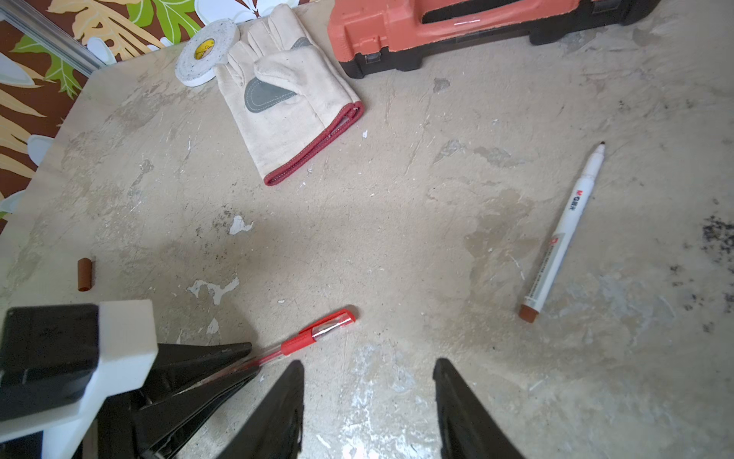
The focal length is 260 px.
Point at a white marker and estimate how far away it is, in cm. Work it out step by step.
Pixel: (562, 236)
Endpoints: (525, 320), (603, 142)
Apparent size = √((603 − 525)² + (320 − 142)²) = 194 px
Real size ≈ 13.0 cm
Distance from the camera = focal length × real size ÷ apparent size = 260 × 13.0 ÷ 194 = 17.4 cm
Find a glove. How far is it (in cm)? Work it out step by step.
Pixel: (294, 106)
Endpoints: (236, 123), (325, 56)
Apparent size = √((325 − 236)² + (123 − 56)²) = 111 px
Real size ≈ 13.1 cm
Distance from the camera = focal length × real size ÷ apparent size = 260 × 13.1 ÷ 111 = 30.7 cm
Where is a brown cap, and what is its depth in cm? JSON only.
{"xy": [528, 313], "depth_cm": 16.5}
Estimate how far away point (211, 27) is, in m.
0.430
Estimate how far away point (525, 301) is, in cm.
17.0
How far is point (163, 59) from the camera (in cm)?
47.3
